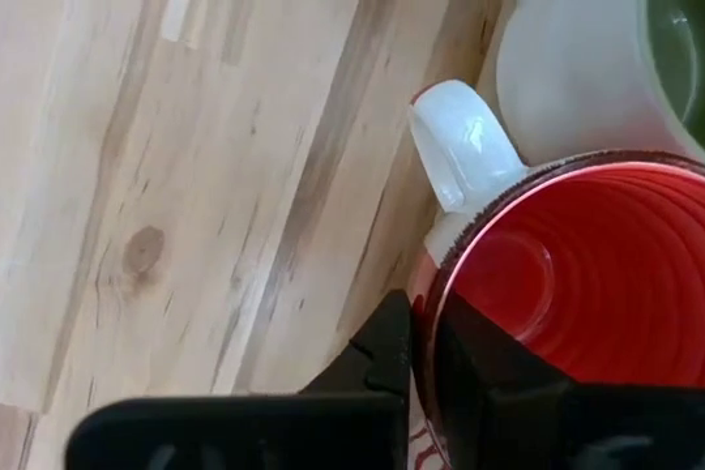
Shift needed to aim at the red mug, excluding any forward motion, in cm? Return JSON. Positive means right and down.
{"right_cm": 6, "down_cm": -1}
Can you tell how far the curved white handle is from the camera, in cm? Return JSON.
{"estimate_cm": 10}
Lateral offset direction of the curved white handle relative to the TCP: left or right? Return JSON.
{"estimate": "right"}
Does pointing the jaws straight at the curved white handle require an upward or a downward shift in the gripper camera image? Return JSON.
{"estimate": "up"}
